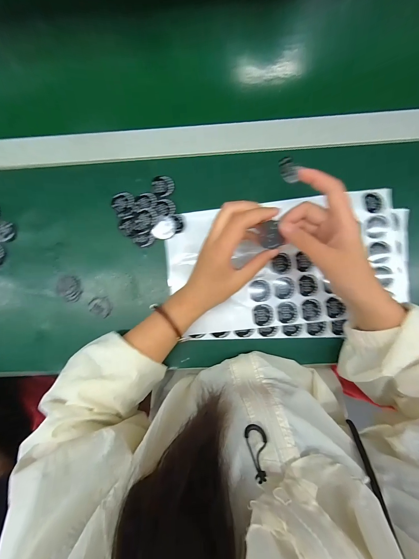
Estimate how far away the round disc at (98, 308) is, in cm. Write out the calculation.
Opposite edges: (88, 307), (112, 307)
Physical size: about 3.4 cm
Size in pixels = 112 - 88 = 24 px
Focal length: about 250 px
Depth = focal length * physical size / size in pixels = 250 * 3.4 / 24 = 35.4 cm
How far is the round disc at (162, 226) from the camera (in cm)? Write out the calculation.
Opposite edges: (155, 238), (174, 220)
Physical size: about 3.6 cm
Size in pixels = sqrt((174 - 155)^2 + (238 - 220)^2) = 26 px
Depth = focal length * physical size / size in pixels = 250 * 3.6 / 26 = 34.6 cm
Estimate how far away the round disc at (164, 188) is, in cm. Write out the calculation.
Opposite edges: (151, 186), (174, 186)
Physical size: about 3.3 cm
Size in pixels = 174 - 151 = 23 px
Depth = focal length * physical size / size in pixels = 250 * 3.3 / 23 = 35.9 cm
